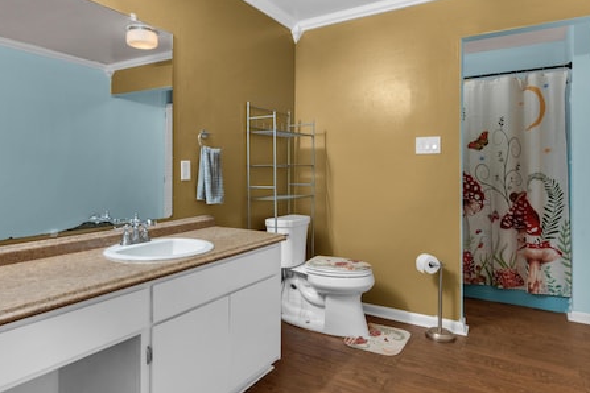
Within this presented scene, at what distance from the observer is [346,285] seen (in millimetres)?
2483

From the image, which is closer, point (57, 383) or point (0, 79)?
point (0, 79)

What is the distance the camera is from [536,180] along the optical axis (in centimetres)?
315

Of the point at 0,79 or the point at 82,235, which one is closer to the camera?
the point at 0,79

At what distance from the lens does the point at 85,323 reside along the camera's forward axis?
115cm

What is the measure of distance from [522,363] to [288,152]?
81.6 inches

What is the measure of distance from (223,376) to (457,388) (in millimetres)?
1196

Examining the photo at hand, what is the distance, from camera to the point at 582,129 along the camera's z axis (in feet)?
9.46

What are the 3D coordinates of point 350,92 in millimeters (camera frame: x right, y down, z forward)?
(431, -821, 2993)

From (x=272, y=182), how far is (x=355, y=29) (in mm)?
1359

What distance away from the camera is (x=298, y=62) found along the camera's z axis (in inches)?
125

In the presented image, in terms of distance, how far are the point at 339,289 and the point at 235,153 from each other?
111cm

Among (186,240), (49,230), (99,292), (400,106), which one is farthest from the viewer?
(400,106)

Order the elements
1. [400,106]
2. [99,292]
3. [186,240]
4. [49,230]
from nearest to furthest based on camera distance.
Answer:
[99,292]
[49,230]
[186,240]
[400,106]

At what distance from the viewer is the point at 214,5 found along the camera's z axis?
2.31m

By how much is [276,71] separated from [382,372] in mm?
2180

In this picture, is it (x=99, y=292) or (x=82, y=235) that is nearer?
(x=99, y=292)

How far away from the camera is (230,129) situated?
2.48 metres

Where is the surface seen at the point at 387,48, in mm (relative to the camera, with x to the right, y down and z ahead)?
(686, -1114, 2830)

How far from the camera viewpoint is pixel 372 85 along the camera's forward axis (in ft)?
9.55

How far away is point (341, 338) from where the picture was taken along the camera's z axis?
2.60m

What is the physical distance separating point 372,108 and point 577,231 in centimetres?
175

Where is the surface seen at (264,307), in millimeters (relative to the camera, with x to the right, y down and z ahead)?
(-159, 562, 1980)
